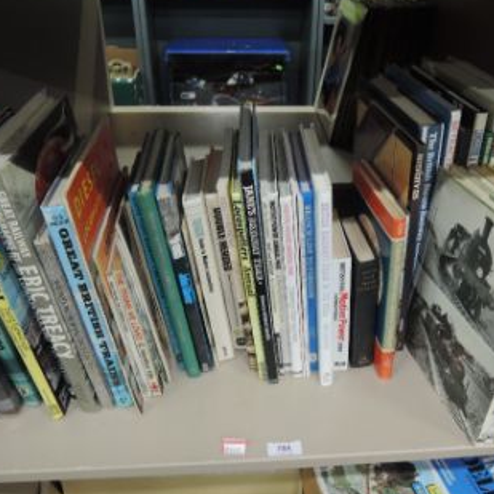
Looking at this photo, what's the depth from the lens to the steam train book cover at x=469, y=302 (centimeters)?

61.2

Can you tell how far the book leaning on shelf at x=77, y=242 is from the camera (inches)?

21.7

